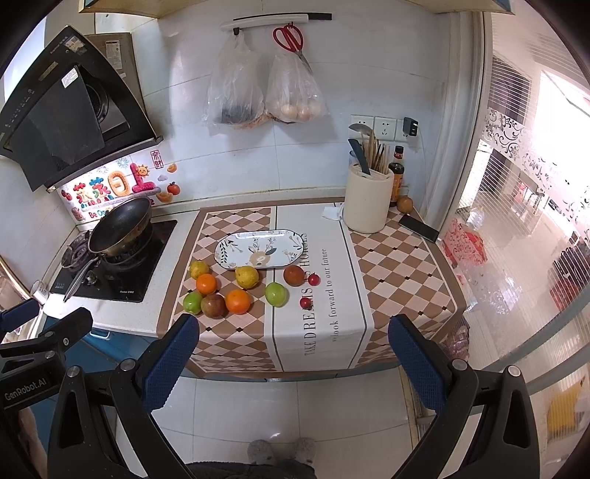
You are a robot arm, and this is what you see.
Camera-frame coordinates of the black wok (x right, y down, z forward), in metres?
(-0.723, -0.067, 0.716)
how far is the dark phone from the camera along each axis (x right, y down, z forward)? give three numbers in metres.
(0.429, -0.105, 0.766)
